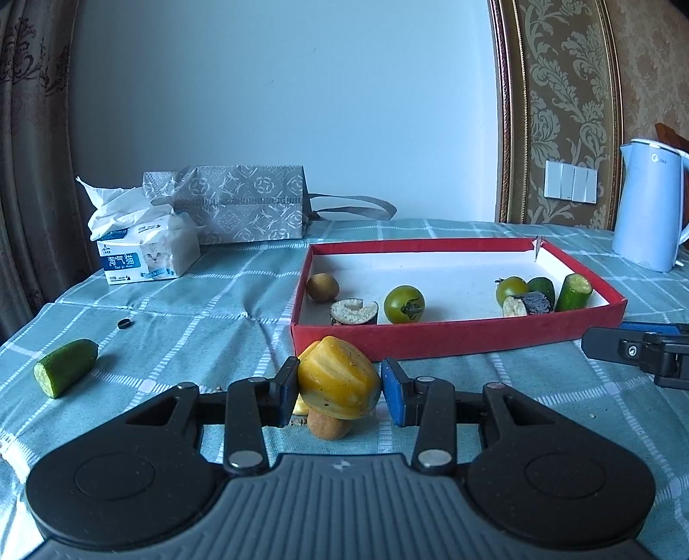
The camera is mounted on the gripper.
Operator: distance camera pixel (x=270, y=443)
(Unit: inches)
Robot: ~6.5 in
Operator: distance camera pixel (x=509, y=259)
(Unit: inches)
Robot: ~15.2 in
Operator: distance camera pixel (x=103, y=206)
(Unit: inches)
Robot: ~13.8 in
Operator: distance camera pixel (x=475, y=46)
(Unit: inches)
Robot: ~22.4 in
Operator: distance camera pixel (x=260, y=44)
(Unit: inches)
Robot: ~24.2 in
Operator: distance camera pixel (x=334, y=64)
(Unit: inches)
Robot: ~24.9 in
